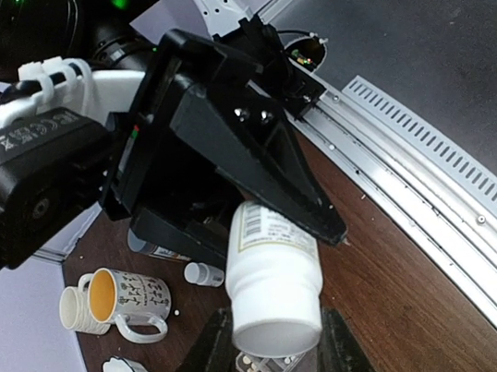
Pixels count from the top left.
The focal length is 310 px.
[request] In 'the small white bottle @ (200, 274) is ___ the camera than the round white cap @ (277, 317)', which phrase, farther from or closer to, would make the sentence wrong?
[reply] closer to
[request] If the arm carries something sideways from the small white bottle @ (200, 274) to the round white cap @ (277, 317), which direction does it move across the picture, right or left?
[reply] right
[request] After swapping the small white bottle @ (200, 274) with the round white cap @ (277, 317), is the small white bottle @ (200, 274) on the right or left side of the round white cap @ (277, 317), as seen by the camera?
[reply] right
